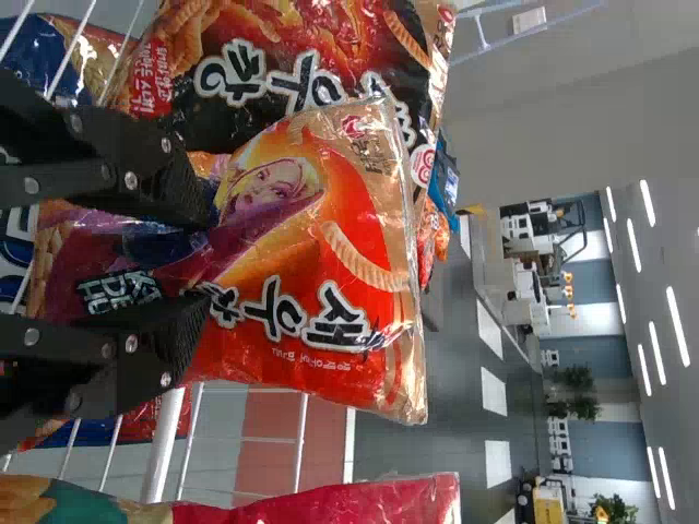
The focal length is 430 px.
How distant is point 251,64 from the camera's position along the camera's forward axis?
241 mm

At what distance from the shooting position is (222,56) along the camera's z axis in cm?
24.6

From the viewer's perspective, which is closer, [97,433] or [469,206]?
[97,433]

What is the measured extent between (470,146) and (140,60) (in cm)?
172.0

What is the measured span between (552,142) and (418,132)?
1718mm

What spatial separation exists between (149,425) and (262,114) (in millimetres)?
203

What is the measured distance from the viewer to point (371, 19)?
0.853ft

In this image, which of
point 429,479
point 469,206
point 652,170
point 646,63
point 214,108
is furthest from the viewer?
point 469,206

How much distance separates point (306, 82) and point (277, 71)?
0.057 feet

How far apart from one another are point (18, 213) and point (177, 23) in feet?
0.477

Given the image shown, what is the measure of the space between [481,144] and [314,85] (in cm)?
169.4

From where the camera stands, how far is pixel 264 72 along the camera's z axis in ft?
0.785

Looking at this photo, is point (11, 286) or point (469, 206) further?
point (469, 206)

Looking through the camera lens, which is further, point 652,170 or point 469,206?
point 469,206

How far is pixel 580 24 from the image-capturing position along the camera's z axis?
1432mm

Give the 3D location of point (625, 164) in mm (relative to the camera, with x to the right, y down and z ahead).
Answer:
(1129, -398, 1779)

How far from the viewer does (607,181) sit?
6.207 ft

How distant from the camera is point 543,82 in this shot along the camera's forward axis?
1.500 meters

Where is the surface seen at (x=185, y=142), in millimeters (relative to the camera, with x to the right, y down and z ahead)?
(-97, -67, 246)

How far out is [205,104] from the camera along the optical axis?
0.796ft

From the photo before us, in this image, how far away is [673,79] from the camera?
1.391 metres

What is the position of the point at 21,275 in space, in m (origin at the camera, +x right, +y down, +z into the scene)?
(-0.192, 0.009, 0.245)

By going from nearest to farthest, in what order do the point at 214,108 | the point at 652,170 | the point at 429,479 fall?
the point at 429,479 → the point at 214,108 → the point at 652,170
